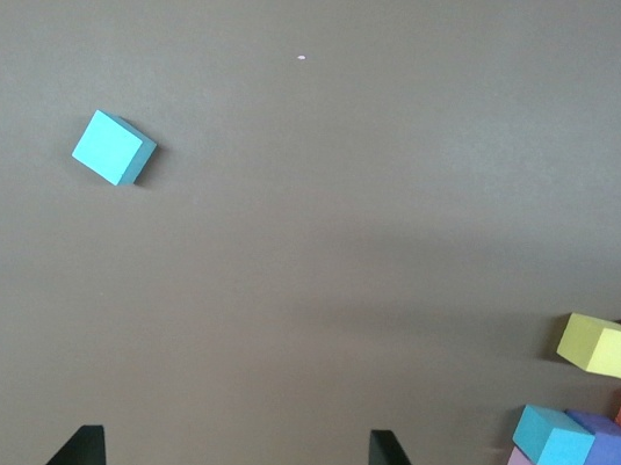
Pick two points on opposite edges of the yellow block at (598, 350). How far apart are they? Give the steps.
Real span ≈ 6.5 cm
Endpoints: (593, 372), (605, 322)
Span in the image = sqrt((605 - 593)^2 + (372 - 322)^2) = 51 px
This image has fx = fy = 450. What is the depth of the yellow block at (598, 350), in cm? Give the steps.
Depth = focal length * real span / span in the image = 450 * 6.5 / 51 = 57.4 cm
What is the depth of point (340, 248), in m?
0.582
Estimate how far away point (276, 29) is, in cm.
52.0
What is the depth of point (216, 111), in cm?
54.2
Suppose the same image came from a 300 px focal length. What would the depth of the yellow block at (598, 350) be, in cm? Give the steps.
Depth = focal length * real span / span in the image = 300 * 6.5 / 51 = 38.2 cm
